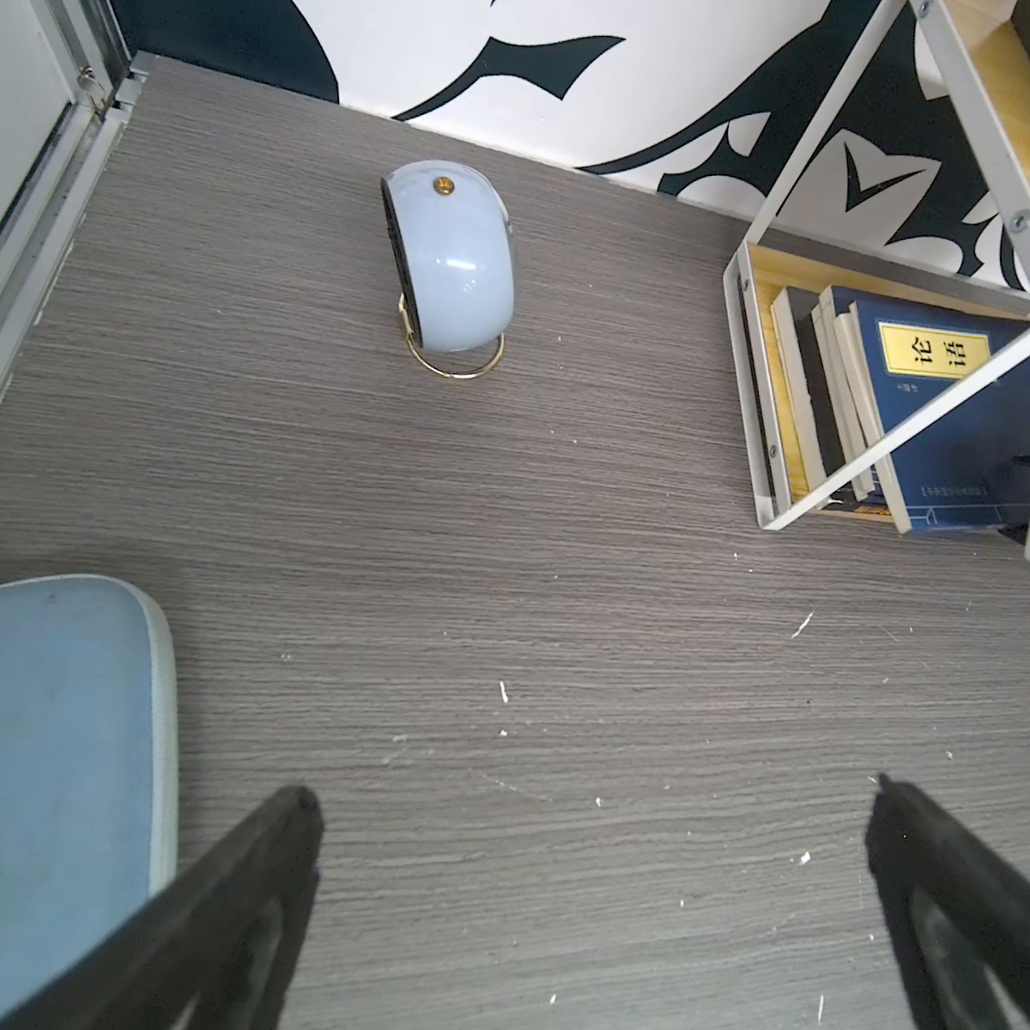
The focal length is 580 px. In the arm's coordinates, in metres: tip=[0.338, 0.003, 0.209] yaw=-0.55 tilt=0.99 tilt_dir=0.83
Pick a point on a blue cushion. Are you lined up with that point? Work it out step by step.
Blue cushion: pixel (13, 839)
Spot straight below the gripper: (468, 826)
Error right in the image ≈ -0.149 m
Error up in the image ≈ -0.001 m
Image right, in the arm's axes = (cos(yaw), sin(yaw)) = (cos(-0.55), sin(-0.55)) = (0.853, -0.523)
Image up, in the arm's axes = (-sin(yaw), cos(yaw)) = (0.523, 0.853)
Move = error right × image right + error up × image up = -0.149 × (0.853, -0.523) + (-0.001) × (0.523, 0.853) = (-0.128, 0.077) m
Goal = tip + move = (0.338, 0.003) + (-0.128, 0.077) = (0.210, 0.080) m
Distance to move = √((-0.128)² + 0.077²) = 0.149 m
Lined up (within 0.02 m)? 0.149 ≥ 0.02, so no
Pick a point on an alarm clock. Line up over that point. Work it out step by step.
Alarm clock: pixel (447, 216)
Spot straight below the gripper: (468, 826)
Error right in the image ≈ -0.042 m
Error up in the image ≈ 0.236 m
Image right, in the arm's axes = (cos(yaw), sin(yaw)) = (cos(-0.55), sin(-0.55)) = (0.853, -0.523)
Image up, in the arm's axes = (-sin(yaw), cos(yaw)) = (0.523, 0.853)
Move = error right × image right + error up × image up = -0.042 × (0.853, -0.523) + 0.236 × (0.523, 0.853) = (0.088, 0.223) m
Goal = tip + move = (0.338, 0.003) + (0.088, 0.223) = (0.426, 0.226) m
Distance to move = √(0.088² + 0.223²) = 0.240 m
Lined up before the move (within 0.02 m)? 0.240 ≥ 0.02, so no
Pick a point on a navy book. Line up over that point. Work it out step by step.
Navy book: pixel (951, 481)
Spot straight below the gripper: (468, 826)
Error right in the image ≈ 0.241 m
Error up in the image ≈ 0.155 m
Image right, in the arm's axes = (cos(yaw), sin(yaw)) = (cos(-0.55), sin(-0.55)) = (0.853, -0.523)
Image up, in the arm's axes = (-sin(yaw), cos(yaw)) = (0.523, 0.853)
Move = error right × image right + error up × image up = 0.241 × (0.853, -0.523) + 0.155 × (0.523, 0.853) = (0.287, 0.006) m
Goal = tip + move = (0.338, 0.003) + (0.287, 0.006) = (0.625, 0.009) m
Distance to move = √(0.287² + 0.006²) = 0.287 m
Lined up before the move (within 0.02 m)? 0.287 ≥ 0.02, so no
